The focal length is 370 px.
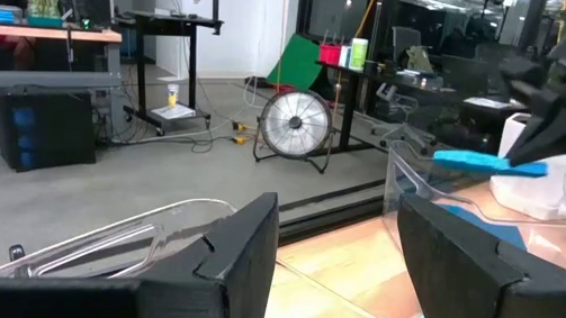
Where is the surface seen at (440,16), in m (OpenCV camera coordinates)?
(1.459, -1.324, 3.256)

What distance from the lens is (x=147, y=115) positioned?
3014 millimetres

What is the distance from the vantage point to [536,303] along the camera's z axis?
0.050 m

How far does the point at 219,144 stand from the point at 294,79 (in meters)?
0.880

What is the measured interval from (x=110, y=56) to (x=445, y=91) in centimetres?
201.3

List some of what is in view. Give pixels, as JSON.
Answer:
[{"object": "sponge", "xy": [491, 164]}]

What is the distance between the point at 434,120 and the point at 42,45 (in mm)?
2721

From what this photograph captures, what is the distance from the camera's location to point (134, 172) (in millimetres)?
2241

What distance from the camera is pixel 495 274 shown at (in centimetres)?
6.0

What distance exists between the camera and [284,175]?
2370 mm

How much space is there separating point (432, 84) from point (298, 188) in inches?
42.10

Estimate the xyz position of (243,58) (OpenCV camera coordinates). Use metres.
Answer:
(-0.458, -1.182, 4.303)

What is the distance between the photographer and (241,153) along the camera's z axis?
2.682 metres

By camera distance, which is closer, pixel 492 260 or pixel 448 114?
pixel 492 260

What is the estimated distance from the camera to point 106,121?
2684mm

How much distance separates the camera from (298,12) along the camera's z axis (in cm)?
428.7

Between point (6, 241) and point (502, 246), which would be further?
point (6, 241)

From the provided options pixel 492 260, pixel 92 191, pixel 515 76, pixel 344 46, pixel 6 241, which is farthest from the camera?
pixel 344 46
